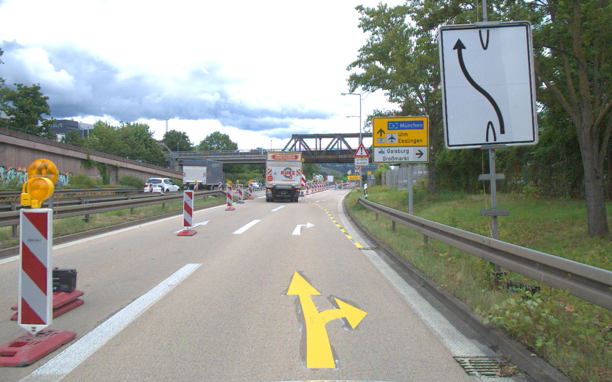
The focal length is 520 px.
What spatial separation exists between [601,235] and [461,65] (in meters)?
6.17

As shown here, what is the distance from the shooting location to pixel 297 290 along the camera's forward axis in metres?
7.70

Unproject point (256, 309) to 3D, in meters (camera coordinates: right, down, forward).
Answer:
(-0.62, 1.42, 6.54)

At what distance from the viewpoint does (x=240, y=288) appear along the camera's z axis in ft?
25.8

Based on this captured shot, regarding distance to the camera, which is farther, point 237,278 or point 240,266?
point 240,266

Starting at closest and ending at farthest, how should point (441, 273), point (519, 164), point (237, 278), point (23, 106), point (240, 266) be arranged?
1. point (441, 273)
2. point (237, 278)
3. point (240, 266)
4. point (519, 164)
5. point (23, 106)

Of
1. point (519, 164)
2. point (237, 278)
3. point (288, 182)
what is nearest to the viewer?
point (237, 278)

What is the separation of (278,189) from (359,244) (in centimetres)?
2362

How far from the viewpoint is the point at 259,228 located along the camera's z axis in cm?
1772

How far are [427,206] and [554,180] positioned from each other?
569 centimetres

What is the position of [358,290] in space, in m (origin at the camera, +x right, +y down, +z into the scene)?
(0.78, 1.42, 7.83)

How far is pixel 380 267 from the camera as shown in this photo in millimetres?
9914

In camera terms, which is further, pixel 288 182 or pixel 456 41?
pixel 288 182

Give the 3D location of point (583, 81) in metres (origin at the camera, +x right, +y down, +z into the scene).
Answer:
(5.90, -2.21, 11.00)

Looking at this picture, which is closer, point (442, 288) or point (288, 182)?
point (442, 288)

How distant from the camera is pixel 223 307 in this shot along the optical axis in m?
6.62

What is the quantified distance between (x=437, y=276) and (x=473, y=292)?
4.48 ft

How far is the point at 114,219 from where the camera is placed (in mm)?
18164

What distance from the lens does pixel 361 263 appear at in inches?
409

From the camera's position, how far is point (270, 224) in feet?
63.3

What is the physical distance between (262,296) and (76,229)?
9.38m

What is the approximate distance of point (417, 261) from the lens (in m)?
9.38

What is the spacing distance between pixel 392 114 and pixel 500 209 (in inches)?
489
